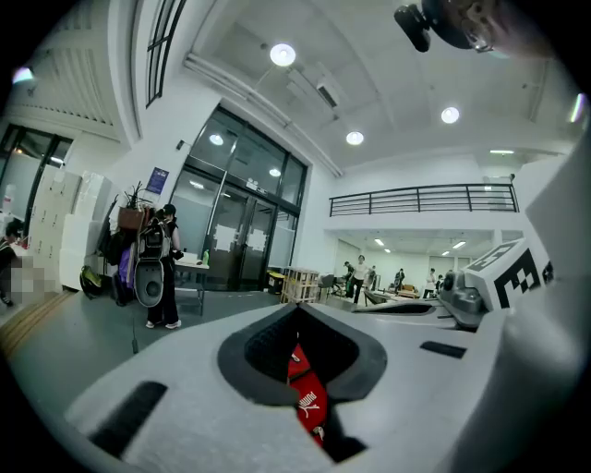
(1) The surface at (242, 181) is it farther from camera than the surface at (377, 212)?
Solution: No
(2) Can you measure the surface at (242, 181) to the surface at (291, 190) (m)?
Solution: 1.68 meters
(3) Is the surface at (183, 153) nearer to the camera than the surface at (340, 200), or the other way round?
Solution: The surface at (183, 153)
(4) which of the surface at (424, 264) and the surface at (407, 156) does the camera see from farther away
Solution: The surface at (424, 264)
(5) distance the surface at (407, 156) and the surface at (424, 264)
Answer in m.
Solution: 3.90 meters
